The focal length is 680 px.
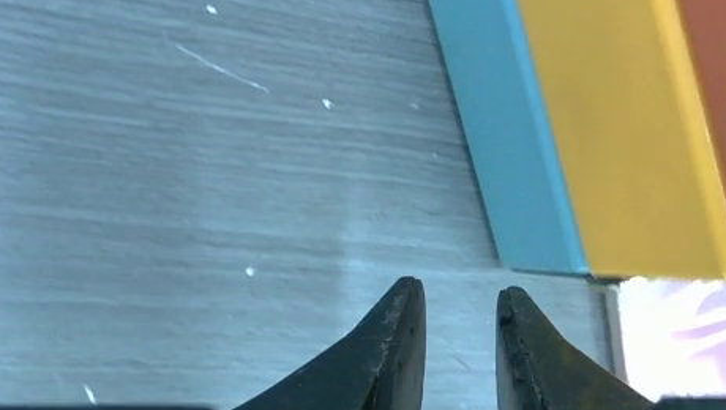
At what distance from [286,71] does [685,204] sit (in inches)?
6.70

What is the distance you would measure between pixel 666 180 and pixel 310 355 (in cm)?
16.0

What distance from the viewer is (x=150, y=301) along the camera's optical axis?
0.263 metres

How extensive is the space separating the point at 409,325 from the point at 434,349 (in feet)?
0.575

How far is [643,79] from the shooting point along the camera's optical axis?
0.533 feet

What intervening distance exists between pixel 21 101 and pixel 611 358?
26.4 cm

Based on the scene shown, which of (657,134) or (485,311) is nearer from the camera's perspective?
(657,134)

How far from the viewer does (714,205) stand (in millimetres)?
148

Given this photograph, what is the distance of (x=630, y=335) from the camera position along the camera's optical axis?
0.285 m

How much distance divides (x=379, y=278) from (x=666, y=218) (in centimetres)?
13.7

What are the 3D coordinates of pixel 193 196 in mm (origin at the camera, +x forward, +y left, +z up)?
(268, 62, 3)

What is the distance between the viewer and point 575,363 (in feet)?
0.299

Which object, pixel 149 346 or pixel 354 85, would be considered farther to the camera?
pixel 354 85

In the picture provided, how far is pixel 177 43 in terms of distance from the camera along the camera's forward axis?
27.1cm

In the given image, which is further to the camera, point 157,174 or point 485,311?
point 485,311

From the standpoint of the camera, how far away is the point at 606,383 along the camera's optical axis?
0.084m

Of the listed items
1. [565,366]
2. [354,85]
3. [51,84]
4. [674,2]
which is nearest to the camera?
[565,366]

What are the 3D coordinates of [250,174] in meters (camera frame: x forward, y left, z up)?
(0.273, 0.042, 0.012)

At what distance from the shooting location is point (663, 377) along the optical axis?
0.935ft

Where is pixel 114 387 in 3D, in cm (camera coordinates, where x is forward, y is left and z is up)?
(25.9, 8.8, -6.6)

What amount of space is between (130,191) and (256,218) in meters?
0.046

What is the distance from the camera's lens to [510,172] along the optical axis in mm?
250

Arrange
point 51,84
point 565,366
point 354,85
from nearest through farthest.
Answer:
point 565,366 < point 51,84 < point 354,85
